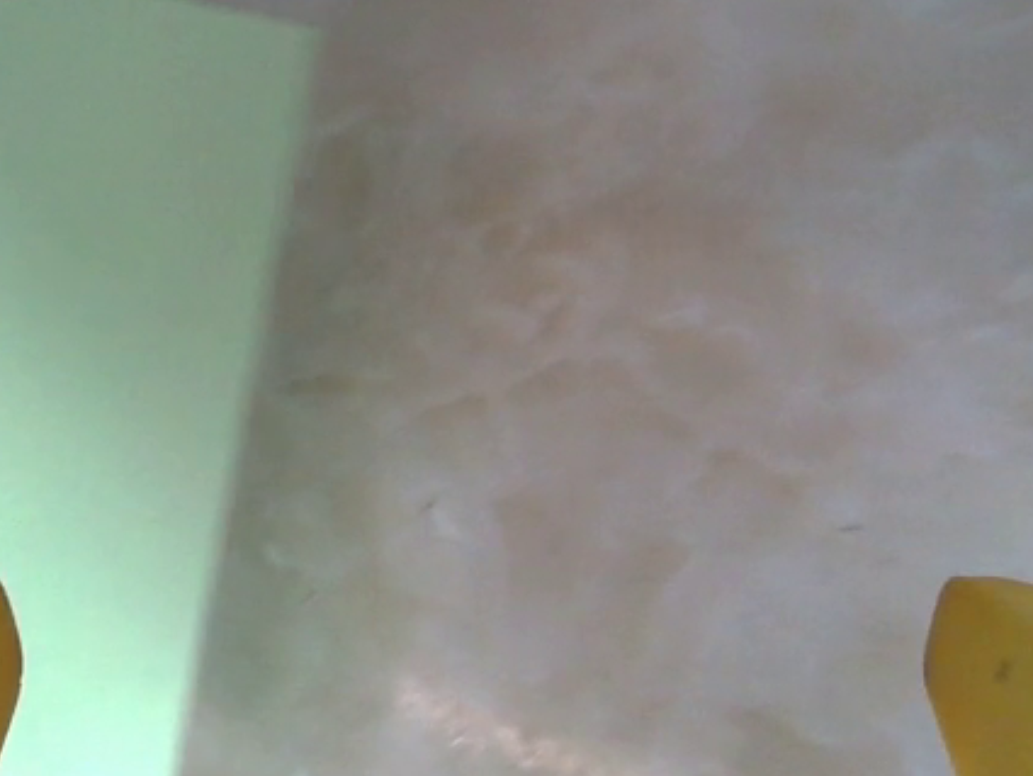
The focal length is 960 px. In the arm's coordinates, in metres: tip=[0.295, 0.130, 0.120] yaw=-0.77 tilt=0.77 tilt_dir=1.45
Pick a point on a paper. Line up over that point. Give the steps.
Paper: at (8, 353)
Where the gripper would land: (756, 509)
Error right in the picture ~ -0.112 m
Error up in the picture ~ 0.031 m
Picture right, in the arm's axes = (cos(yaw), sin(yaw)) = (cos(-0.77), sin(-0.77)) = (0.718, -0.696)
Picture up, in the arm's axes = (-sin(yaw), cos(yaw)) = (0.696, 0.718)
Move = error right * picture right + error up * picture up = -0.112 * (0.718, -0.696) + 0.031 * (0.696, 0.718) = (-0.059, 0.100) m
Goal = tip + move = (0.295, 0.130) + (-0.059, 0.100) = (0.236, 0.230) m
Length of the move = sqrt((-0.059)**2 + 0.100**2) = 0.116 m
Lined up before the move (within 0.02 m)? 0.116 >= 0.02, so no
